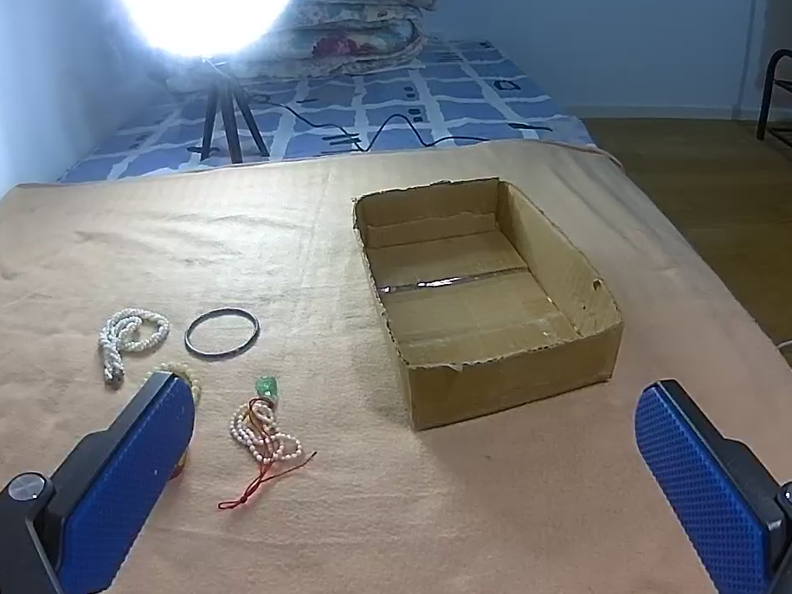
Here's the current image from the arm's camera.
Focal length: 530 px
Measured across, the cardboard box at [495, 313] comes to 19 centimetres.
